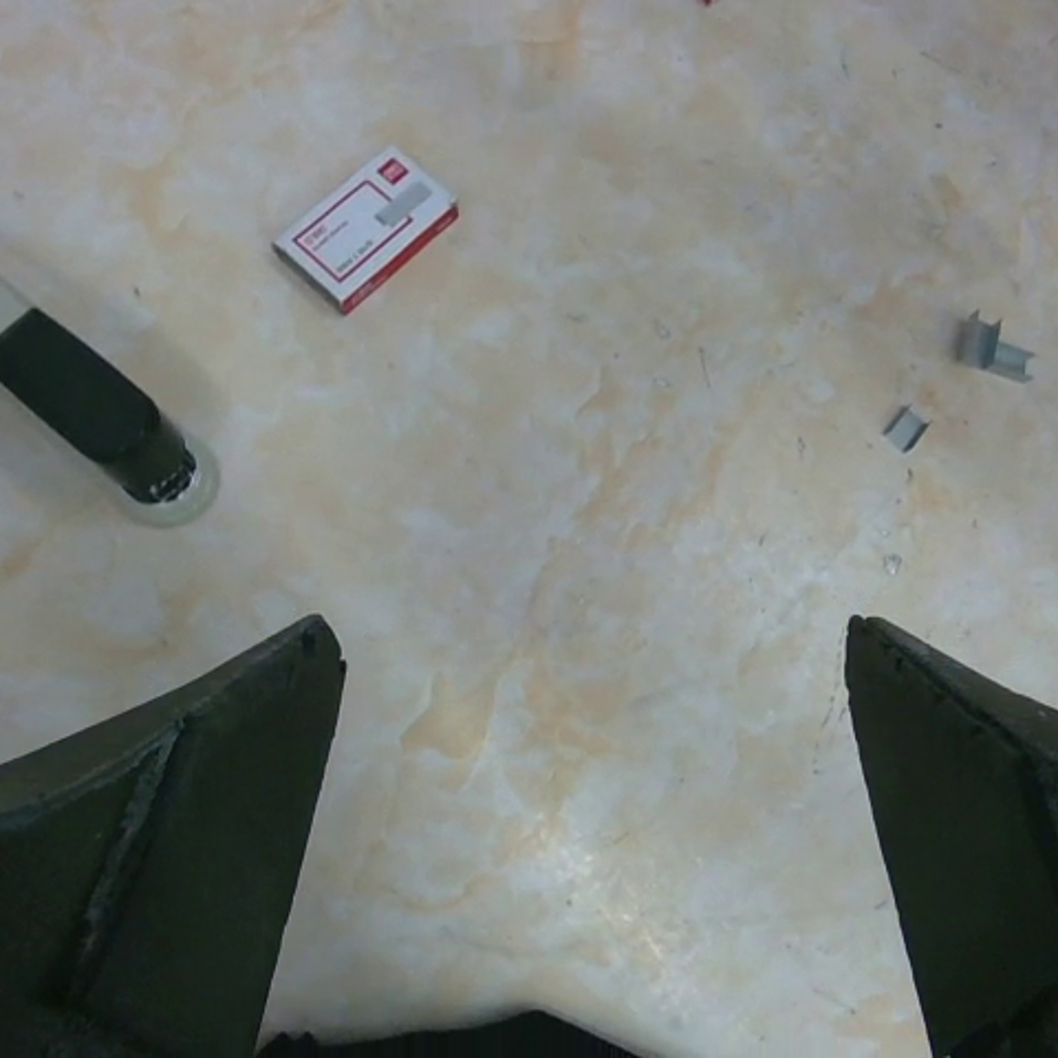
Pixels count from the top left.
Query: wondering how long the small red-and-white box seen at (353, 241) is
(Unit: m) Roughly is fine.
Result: It measures roughly 0.07 m.
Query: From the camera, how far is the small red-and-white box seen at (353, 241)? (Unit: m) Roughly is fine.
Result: I'd say 0.35 m.
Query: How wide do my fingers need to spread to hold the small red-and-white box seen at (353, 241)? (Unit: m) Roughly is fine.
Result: I'd put it at 0.04 m.
